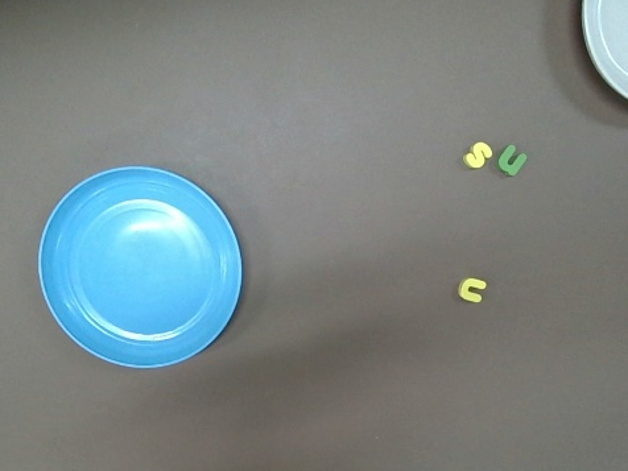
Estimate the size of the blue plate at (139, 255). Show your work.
Actual size ≈ 19.7 cm
Edge pixels: (40, 267), (240, 267)
Apparent size = 240 - 40 = 200 px
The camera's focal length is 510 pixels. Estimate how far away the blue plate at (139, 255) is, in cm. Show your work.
Distance = focal length * actual size / apparent size = 510 * 19.7 / 200 = 50.2 cm
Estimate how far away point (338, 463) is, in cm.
56.7
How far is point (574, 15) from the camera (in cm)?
48.0
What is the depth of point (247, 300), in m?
0.530
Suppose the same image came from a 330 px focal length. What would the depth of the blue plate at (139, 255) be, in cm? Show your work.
Distance = focal length * actual size / apparent size = 330 * 19.7 / 200 = 32.5 cm
